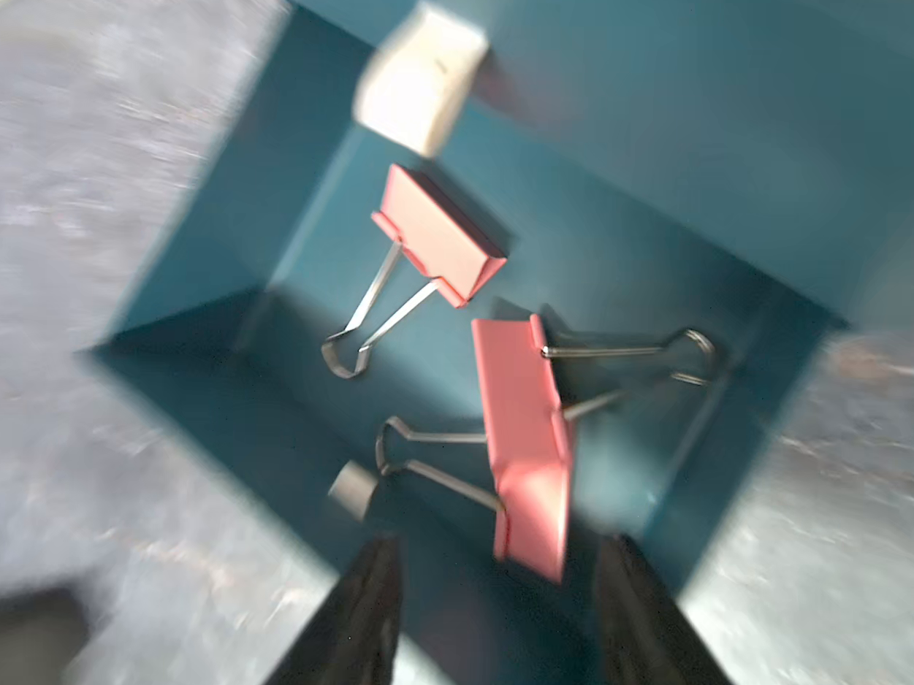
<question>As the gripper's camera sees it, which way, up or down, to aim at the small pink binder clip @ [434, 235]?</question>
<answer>up</answer>
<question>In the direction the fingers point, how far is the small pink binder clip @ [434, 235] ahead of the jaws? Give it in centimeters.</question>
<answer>approximately 11.6 cm</answer>
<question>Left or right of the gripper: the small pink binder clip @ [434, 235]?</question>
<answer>left</answer>
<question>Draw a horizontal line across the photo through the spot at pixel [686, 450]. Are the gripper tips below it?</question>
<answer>yes</answer>
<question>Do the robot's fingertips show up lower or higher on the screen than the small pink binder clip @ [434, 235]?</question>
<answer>lower</answer>
